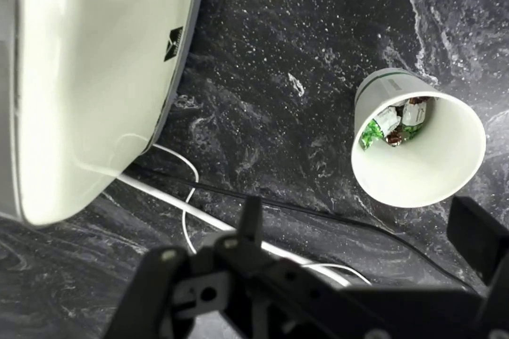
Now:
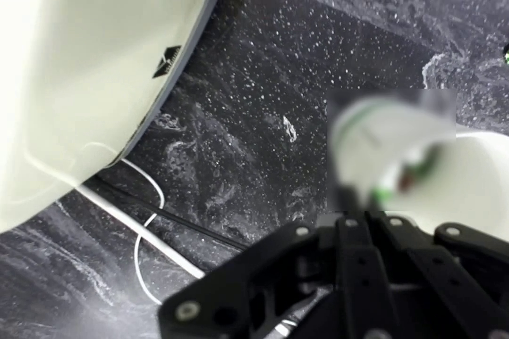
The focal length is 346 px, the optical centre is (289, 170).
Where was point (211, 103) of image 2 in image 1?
[220, 76]
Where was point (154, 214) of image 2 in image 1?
[192, 189]
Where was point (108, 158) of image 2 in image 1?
[141, 145]
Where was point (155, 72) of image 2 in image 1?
[165, 55]
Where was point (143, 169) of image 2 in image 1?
[174, 150]
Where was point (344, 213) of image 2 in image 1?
on the gripper
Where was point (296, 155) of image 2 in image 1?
[308, 108]
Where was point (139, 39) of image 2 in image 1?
[146, 25]
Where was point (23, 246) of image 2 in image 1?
[88, 241]
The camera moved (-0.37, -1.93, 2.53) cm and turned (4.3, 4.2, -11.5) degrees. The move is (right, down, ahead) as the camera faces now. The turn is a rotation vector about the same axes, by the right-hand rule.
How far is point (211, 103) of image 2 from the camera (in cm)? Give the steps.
Same point in image 1: (220, 76)
Lens distortion: small
With the camera's turn undone = (220, 76) rotated by (-4.3, -4.2, 11.5) degrees = (213, 88)
Disparity in y = 88 − 103 = -15 px
Pixels from centre = 88 − 170 = -82 px
Depth = (focal length × move down − pixels from centre × move ahead) ÷ disparity = (346 × (-1.93) − (-82) × 2.53) ÷ (-15) = (-667.78 − (-207.46)) ÷ (-15) = -460.32 ÷ (-15) = 30.7 cm
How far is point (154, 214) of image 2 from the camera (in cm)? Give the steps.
Same point in image 1: (192, 189)
Lens distortion: small
With the camera's turn undone = (192, 189) rotated by (-4.3, -4.2, 11.5) degrees = (159, 193)
Disparity in y = 193 − 214 = -21 px
Pixels from centre = 193 − 170 = 23 px
Depth = (focal length × move down − pixels from centre × move ahead) ÷ disparity = (346 × (-1.93) − 23 × 2.53) ÷ (-21) = (-667.78 − 58.19) ÷ (-21) = -725.97 ÷ (-21) = 34.6 cm
